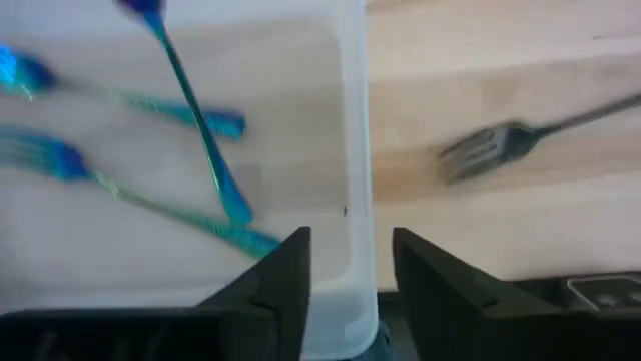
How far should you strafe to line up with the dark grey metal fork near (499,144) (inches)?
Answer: 4.0 inches to the right.
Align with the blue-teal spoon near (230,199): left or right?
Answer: Left.
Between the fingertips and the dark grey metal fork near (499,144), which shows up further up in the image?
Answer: The dark grey metal fork near (499,144).
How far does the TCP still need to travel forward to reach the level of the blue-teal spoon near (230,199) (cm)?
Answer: 10.5 centimeters.
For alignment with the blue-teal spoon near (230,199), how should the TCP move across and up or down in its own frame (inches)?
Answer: 2.9 inches to the left; 1.1 inches down.
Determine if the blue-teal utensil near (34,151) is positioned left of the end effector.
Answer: Yes.
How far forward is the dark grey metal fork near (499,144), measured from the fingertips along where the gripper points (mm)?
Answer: 106 millimeters.
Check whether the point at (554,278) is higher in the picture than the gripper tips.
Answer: No.
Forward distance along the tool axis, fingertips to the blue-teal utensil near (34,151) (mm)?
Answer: 114 millimeters.
